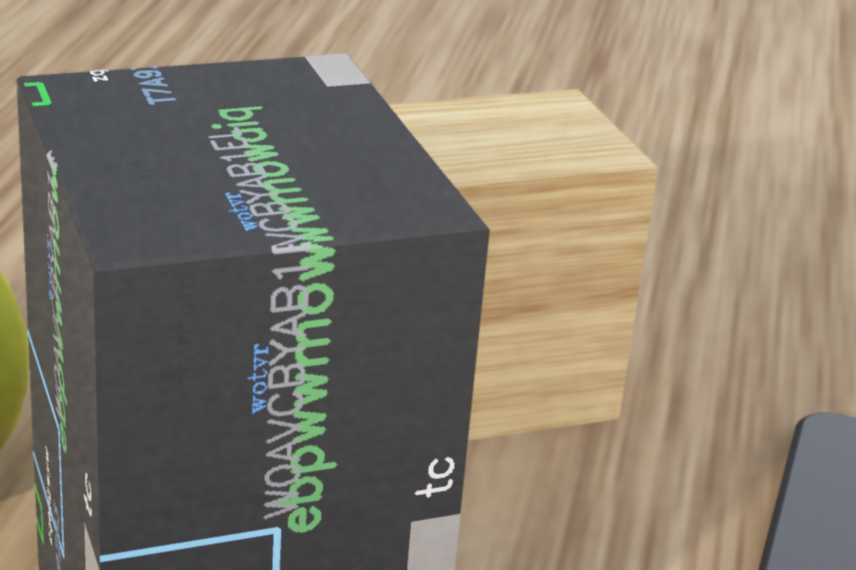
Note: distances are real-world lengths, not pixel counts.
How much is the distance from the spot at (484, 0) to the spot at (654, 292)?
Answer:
253 mm
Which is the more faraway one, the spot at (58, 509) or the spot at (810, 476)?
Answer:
The spot at (810, 476)
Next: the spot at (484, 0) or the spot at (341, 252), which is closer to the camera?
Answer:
The spot at (341, 252)
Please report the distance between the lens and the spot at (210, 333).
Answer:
284 mm
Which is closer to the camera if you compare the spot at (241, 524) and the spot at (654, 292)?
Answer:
The spot at (241, 524)
